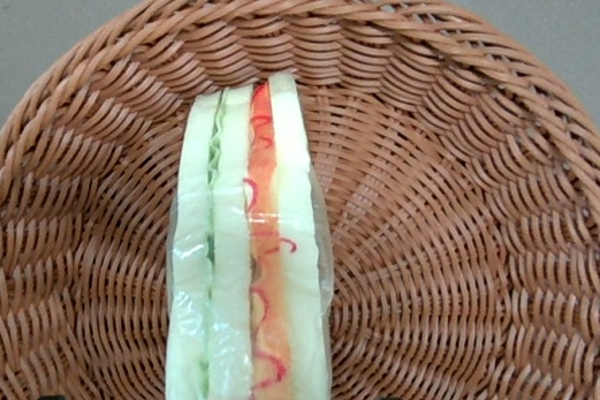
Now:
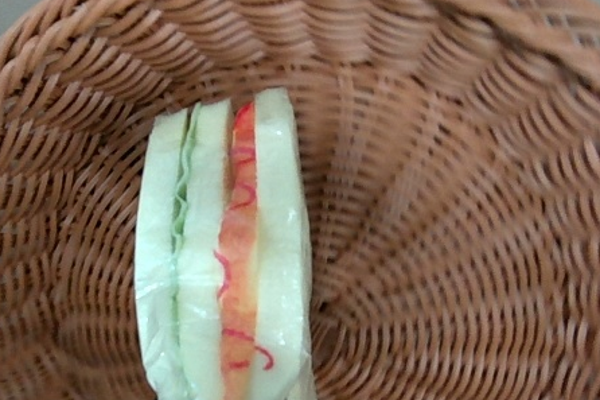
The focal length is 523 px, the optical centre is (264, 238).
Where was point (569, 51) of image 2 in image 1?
[486, 65]
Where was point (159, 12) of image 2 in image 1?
[181, 43]
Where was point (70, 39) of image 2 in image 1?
[112, 62]
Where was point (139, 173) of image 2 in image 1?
[156, 176]
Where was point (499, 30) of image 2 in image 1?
[436, 51]
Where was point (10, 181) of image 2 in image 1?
[49, 182]
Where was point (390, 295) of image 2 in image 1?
[367, 273]
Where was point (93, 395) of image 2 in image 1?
[106, 383]
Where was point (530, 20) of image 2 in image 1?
[457, 43]
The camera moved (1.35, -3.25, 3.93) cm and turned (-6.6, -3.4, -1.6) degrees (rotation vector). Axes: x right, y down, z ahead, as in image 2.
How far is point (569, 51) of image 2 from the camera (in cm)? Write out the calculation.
In image 1: (486, 65)
Lens distortion: small
Without the rotation = (486, 65) rotated by (6.6, 3.4, 1.6) degrees = (541, -4)
Shift in y = -4 − 51 = -55 px
Pixels from centre = -4 − 238 = -242 px
Depth = (focal length × move down − pixels from centre × move ahead) / shift = (523 × (-3.25) − (-242) × 3.93) / (-55) = (-1699.75 − (-951.06)) / (-55) = -748.69 / (-55) = 13.6 cm
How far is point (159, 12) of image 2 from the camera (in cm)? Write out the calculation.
In image 1: (181, 43)
Lens distortion: small
Without the rotation = (181, 43) rotated by (6.6, 3.4, 1.6) degrees = (216, -29)
Shift in x = 216 − 159 = 57 px
Pixels from centre = 216 − 264 = -48 px
Depth = (focal length × move right − pixels from centre × move ahead) / shift = (523 × 1.35 − (-48) × 3.93) / 57 = (706.05 − (-188.64)) / 57 = 894.69 / 57 = 15.7 cm
